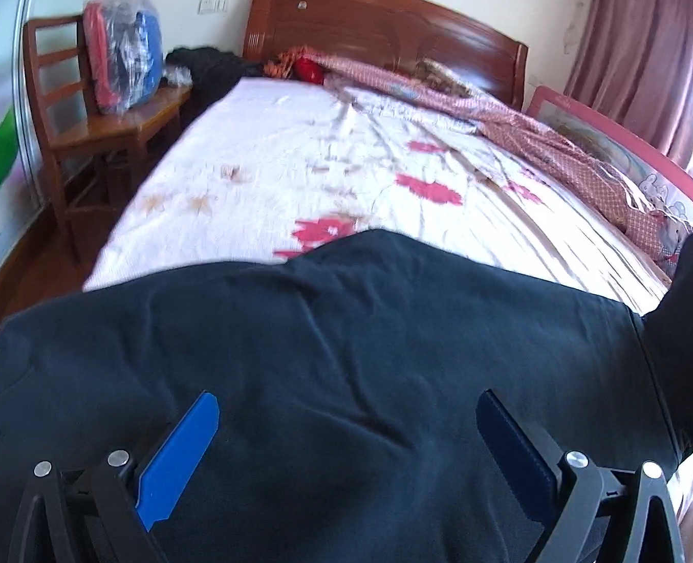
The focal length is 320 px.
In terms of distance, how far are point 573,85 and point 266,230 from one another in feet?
9.32

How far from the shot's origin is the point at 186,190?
292 mm

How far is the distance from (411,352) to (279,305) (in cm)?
7.8

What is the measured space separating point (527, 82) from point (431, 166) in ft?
6.81

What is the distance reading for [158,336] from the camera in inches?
5.43

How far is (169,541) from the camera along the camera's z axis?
7.5cm

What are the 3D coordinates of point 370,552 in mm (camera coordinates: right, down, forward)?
(10, 108, 91)

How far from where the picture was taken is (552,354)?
19.7 cm

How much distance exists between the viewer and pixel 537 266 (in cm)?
32.4

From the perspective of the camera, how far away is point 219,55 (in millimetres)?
1084

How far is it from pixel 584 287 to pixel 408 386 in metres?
0.33

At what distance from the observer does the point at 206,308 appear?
0.15 metres

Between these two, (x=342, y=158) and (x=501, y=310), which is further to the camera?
(x=342, y=158)

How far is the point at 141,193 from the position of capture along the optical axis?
0.28 meters

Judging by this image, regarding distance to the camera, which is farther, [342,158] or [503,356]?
[342,158]

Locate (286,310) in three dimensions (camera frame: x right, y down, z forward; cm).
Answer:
(-3.2, 1.6, 16.7)

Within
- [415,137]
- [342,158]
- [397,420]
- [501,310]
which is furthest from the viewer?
[415,137]

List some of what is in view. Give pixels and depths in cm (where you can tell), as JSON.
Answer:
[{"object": "wooden chair", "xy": [85, 132]}, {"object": "dark pants", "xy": [321, 372], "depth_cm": 15.0}, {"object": "pink patterned quilt", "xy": [525, 122], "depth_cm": 90.5}]
